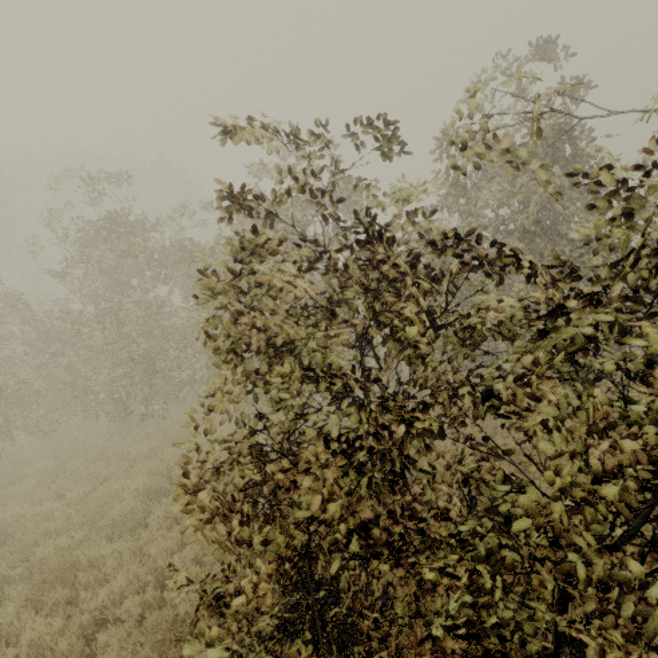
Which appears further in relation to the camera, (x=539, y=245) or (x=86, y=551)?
(x=539, y=245)

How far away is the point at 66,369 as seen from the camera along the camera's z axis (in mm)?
13574

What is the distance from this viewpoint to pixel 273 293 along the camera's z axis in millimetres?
2227

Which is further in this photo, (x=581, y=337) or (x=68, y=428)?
(x=68, y=428)

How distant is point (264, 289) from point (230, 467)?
0.94 m

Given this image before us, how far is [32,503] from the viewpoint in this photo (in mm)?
9787

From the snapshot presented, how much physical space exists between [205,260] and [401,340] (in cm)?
128

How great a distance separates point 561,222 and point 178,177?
3096 cm

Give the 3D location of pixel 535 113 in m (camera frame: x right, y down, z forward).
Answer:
(1.05, -1.10, 2.12)

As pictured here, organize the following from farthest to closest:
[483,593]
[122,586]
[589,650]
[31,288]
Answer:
1. [31,288]
2. [122,586]
3. [483,593]
4. [589,650]

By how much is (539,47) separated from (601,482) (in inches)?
364

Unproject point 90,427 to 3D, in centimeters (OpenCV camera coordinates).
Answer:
(-785, 324, 1457)

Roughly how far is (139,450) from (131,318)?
344 cm

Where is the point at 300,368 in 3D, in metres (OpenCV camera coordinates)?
(-0.17, 0.24, 2.58)

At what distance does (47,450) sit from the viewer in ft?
40.9

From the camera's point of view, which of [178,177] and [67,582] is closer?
[67,582]

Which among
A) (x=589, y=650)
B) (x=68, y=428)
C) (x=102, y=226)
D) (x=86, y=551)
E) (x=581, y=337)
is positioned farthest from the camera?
(x=68, y=428)

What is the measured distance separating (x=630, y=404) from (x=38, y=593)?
25.9ft

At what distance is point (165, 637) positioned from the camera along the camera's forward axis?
4825 millimetres

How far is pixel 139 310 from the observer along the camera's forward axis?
11.3 m

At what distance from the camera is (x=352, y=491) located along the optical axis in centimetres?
205

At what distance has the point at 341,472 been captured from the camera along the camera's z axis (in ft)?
5.74

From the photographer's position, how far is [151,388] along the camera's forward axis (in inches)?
522
